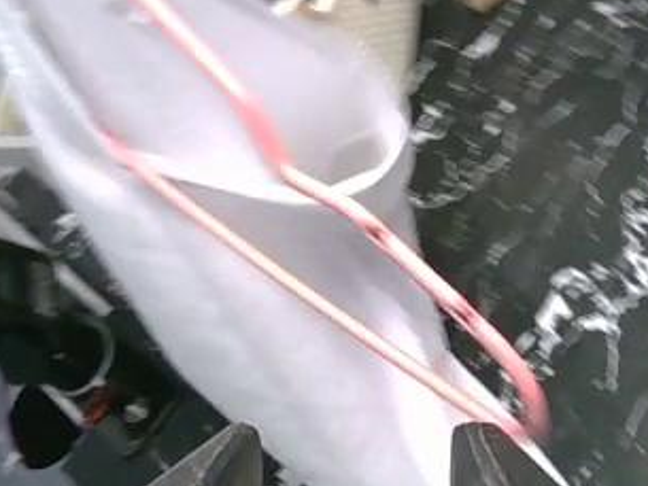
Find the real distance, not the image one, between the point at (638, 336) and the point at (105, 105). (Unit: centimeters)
Approximately 37.3 cm.
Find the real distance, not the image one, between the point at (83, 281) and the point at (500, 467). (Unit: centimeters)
Approximately 69.7 cm.
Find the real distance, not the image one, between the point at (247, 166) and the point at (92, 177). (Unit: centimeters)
Approximately 5.3 cm.
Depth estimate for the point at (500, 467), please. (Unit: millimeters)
118 mm or so.
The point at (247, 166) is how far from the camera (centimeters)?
The depth is 31.1 cm.
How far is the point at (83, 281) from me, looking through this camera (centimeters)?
Roughly 77.2 cm from the viewpoint.
